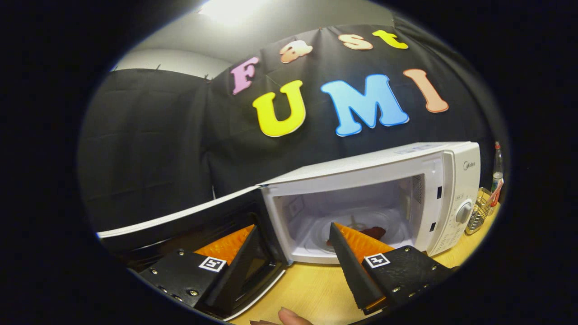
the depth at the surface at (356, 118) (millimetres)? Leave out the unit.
547
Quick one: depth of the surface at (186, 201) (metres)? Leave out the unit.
0.710
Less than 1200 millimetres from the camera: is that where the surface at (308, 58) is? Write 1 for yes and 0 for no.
1
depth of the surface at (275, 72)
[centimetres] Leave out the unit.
70.0
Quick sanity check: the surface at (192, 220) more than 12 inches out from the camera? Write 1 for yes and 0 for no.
0
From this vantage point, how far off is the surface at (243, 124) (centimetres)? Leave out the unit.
78.4
